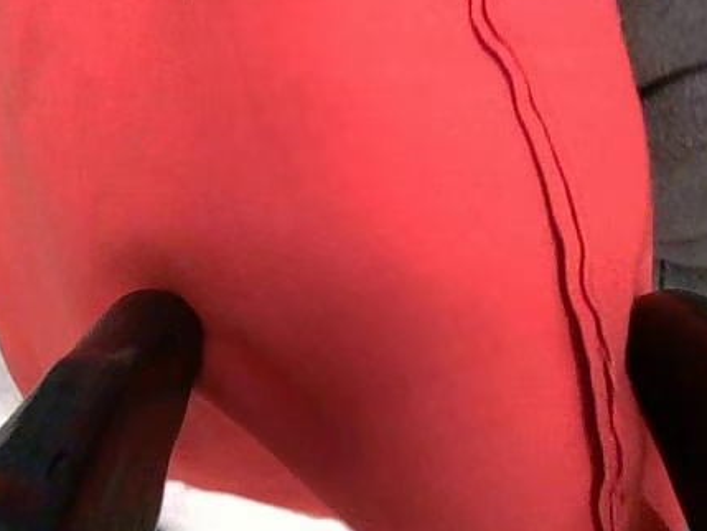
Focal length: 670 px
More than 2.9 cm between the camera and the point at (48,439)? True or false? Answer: true
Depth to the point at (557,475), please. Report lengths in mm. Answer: about 79 mm
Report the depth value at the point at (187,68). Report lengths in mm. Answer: about 87 mm
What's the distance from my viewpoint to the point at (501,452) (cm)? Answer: about 7.8 cm
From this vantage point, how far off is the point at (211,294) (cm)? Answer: about 9.4 cm
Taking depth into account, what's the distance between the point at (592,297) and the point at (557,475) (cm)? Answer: about 2.1 cm
